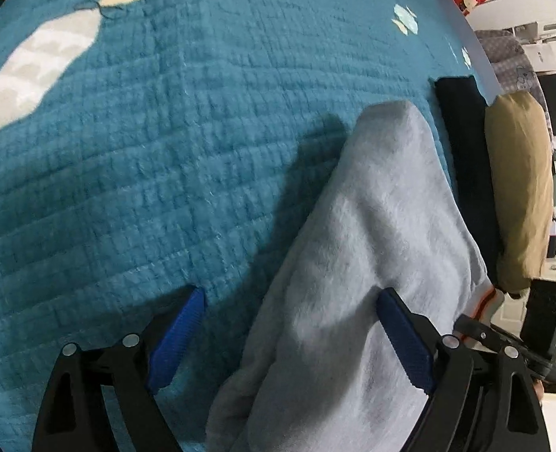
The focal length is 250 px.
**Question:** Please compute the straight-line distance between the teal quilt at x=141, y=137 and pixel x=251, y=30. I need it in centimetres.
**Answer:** 9.8 cm.

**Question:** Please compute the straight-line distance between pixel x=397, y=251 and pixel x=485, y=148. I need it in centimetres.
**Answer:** 27.5 cm.

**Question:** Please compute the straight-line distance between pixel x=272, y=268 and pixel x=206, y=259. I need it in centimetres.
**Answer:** 3.4 cm.

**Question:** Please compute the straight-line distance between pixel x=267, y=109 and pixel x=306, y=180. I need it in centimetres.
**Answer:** 4.5 cm.

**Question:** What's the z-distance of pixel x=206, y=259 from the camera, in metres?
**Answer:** 0.106 m.

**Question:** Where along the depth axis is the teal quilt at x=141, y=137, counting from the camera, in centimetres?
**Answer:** 9.1 cm.

